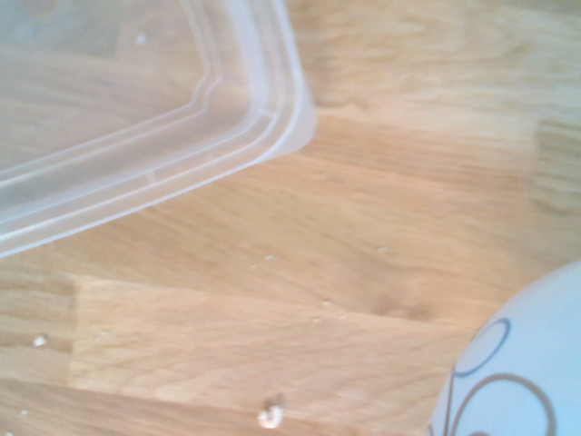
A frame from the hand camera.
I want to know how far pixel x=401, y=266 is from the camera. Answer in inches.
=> 10.0 inches.
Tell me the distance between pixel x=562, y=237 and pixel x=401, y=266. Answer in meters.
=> 0.075 meters.
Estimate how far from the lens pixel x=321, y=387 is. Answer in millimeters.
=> 251 millimeters.
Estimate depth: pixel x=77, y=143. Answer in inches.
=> 10.1 inches.
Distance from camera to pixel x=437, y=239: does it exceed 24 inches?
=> No.
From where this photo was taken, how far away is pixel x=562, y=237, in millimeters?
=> 256 millimeters.
